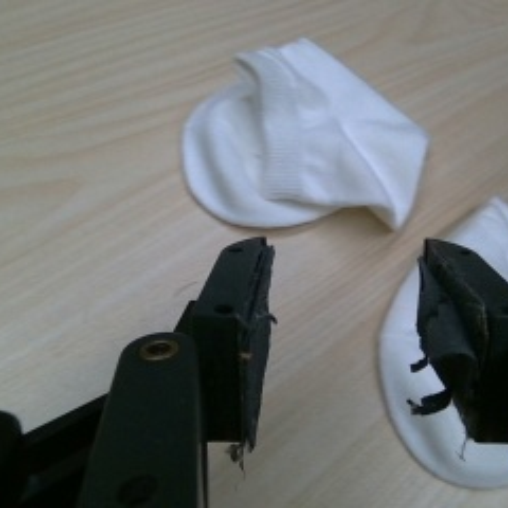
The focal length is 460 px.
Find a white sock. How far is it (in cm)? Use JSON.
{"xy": [301, 149], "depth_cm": 18.0}
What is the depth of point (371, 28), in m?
0.267
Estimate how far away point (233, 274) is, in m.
0.084
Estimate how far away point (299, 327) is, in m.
0.158
